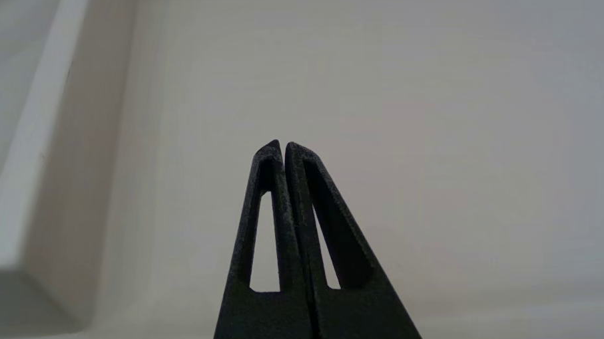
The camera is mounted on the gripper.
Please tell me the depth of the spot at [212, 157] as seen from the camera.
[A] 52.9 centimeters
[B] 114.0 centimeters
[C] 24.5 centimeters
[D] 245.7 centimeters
C
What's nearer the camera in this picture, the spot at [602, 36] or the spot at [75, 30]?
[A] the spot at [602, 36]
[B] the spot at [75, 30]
B
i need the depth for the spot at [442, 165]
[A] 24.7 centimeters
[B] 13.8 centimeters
A
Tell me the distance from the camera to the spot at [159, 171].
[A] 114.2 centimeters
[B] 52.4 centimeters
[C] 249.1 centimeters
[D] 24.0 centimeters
D
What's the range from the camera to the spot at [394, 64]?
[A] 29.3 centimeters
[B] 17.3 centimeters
A
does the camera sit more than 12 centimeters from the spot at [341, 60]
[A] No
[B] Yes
B
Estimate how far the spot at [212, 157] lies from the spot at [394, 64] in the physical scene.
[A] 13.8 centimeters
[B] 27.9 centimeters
A
